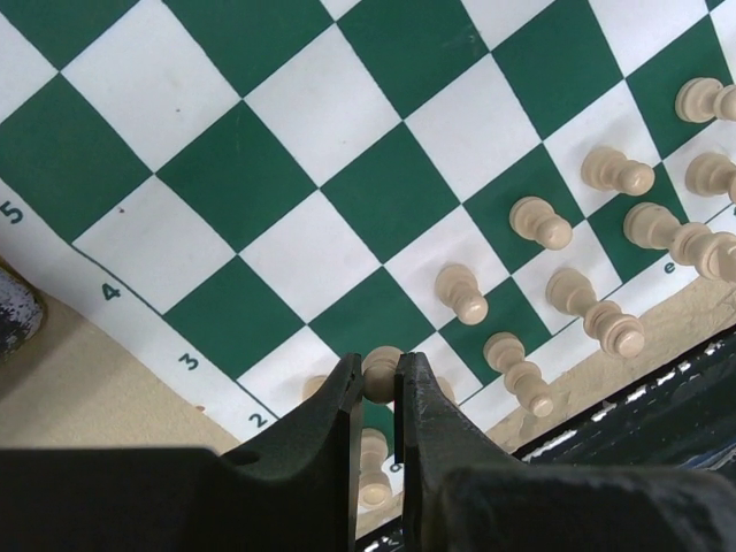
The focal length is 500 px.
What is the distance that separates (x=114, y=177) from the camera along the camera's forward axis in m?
0.165

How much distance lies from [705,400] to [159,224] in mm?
255

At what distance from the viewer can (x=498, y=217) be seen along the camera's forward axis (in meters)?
0.184

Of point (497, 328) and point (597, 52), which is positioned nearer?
point (597, 52)

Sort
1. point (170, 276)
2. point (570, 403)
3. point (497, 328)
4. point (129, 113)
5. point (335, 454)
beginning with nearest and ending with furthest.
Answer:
point (335, 454) < point (129, 113) < point (170, 276) < point (497, 328) < point (570, 403)

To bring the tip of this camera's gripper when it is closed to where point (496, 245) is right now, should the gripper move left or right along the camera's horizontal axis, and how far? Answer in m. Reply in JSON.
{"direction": "right", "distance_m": 0.043}

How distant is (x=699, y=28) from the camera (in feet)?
0.541

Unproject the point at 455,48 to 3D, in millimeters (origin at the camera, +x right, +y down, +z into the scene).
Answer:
(29, -75, 160)

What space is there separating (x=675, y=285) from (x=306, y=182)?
16.2 cm

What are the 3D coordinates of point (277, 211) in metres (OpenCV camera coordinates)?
(-0.031, -0.022, 0.174)

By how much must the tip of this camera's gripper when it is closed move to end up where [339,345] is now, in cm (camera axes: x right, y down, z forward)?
(-1.7, 0.1, 4.9)

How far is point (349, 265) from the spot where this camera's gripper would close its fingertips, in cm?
4.9

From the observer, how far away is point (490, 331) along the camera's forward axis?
0.202 meters

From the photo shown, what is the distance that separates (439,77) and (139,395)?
161 millimetres

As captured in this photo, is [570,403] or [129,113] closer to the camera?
[129,113]

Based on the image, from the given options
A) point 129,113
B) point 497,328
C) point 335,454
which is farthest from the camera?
point 497,328

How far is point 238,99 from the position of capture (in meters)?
0.160

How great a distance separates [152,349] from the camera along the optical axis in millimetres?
189

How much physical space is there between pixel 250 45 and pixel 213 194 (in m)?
0.049

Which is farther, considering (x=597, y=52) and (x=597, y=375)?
(x=597, y=375)

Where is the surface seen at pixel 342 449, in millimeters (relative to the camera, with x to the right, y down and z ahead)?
(-4, 30, 85)

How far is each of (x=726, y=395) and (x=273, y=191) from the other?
23.4cm

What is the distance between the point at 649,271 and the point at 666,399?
2.80 inches

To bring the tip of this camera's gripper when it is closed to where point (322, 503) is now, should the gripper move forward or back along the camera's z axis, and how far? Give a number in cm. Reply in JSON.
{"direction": "back", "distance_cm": 7.9}

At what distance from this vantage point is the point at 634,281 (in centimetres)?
20.0

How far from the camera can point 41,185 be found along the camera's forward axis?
164 millimetres

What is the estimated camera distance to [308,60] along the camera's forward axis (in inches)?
6.20
